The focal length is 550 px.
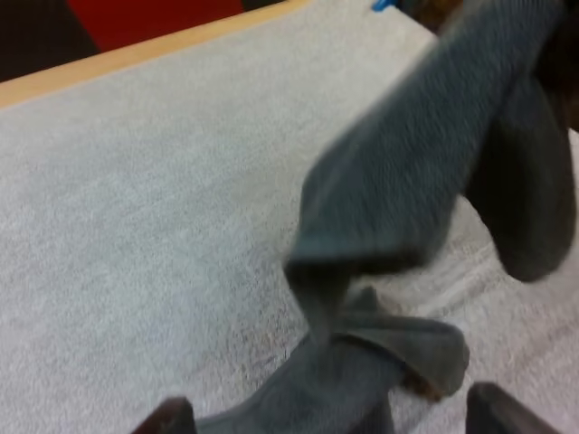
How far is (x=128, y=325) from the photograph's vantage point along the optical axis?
44.7 cm

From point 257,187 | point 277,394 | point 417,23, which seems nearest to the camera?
point 277,394

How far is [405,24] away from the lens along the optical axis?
77.7cm

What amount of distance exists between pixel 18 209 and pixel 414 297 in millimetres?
363

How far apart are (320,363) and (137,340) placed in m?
0.15

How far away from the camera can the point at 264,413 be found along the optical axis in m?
0.39

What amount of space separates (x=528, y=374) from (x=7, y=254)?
0.45 m

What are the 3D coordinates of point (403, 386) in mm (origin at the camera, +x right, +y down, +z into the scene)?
(79, 125, 432)

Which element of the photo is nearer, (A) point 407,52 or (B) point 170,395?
(B) point 170,395

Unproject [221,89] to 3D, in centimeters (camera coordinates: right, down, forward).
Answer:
(-9.4, -15.9, 64.1)

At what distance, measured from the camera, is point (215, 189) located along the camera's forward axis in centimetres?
54.2

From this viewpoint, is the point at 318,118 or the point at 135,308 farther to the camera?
the point at 318,118

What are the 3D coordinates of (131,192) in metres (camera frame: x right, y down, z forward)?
(-0.163, -0.033, 0.529)

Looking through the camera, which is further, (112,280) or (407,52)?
(407,52)

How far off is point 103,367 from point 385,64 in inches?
19.81

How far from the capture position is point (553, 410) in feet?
1.45

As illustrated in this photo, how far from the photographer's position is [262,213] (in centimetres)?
52.9

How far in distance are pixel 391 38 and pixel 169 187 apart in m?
0.40

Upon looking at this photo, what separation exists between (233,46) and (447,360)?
0.47m

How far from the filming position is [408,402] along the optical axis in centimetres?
42.7

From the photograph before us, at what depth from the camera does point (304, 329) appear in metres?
0.46

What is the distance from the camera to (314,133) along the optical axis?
2.016 feet

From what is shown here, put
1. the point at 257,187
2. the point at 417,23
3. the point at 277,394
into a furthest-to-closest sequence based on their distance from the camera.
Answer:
the point at 417,23
the point at 257,187
the point at 277,394
